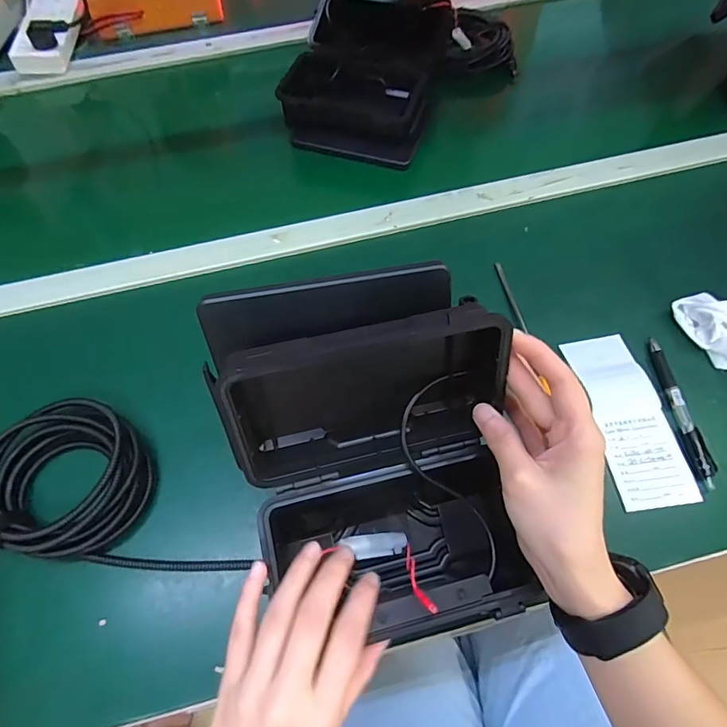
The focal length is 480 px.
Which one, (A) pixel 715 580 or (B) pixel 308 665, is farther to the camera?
(A) pixel 715 580

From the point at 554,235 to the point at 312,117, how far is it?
331mm

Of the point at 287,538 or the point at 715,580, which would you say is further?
the point at 715,580

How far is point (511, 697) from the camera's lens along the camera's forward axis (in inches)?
18.92

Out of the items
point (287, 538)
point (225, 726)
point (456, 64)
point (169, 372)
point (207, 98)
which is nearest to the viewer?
point (225, 726)

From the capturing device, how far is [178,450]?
1.462 ft

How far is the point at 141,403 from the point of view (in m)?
0.477

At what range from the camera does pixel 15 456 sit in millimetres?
414

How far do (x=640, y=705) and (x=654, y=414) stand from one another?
23.9 centimetres

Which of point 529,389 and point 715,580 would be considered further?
point 715,580

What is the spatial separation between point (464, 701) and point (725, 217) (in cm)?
61.5

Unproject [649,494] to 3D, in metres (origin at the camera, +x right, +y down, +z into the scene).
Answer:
(0.239, 0.110, 0.402)

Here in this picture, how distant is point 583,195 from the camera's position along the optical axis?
51.9cm

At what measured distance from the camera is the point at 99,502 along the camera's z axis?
0.386 metres

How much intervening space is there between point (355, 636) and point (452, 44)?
0.742 metres

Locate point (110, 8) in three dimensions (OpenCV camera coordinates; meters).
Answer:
(-0.388, -0.546, 0.738)

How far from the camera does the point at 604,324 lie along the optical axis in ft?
1.632

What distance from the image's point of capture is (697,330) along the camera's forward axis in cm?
46.2

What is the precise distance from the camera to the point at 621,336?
0.474 metres

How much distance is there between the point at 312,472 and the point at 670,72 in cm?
135.3

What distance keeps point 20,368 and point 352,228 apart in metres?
0.405

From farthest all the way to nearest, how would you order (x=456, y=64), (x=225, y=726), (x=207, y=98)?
(x=207, y=98), (x=456, y=64), (x=225, y=726)

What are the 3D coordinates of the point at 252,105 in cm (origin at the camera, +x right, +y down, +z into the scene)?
(-24.2, -56.2, 104.5)
